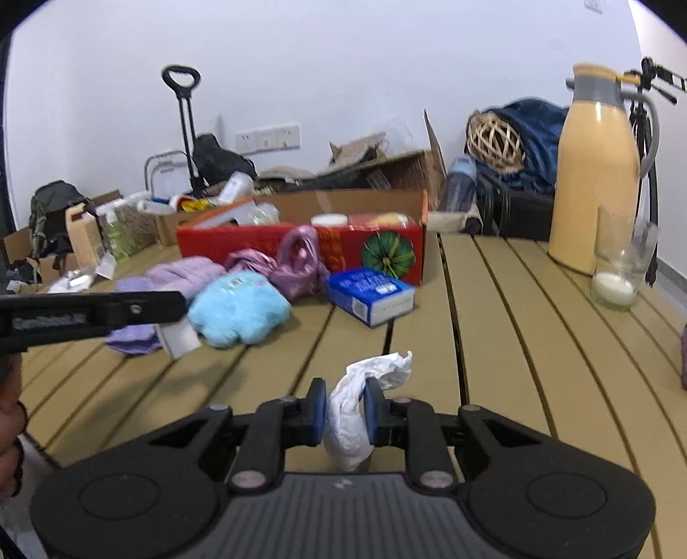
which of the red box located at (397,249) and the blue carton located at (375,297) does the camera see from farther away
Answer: the red box
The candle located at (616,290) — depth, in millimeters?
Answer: ~263 mm
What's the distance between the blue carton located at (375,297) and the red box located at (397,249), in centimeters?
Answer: ~7.9 cm
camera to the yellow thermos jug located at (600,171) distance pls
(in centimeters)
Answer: ~28.1 cm
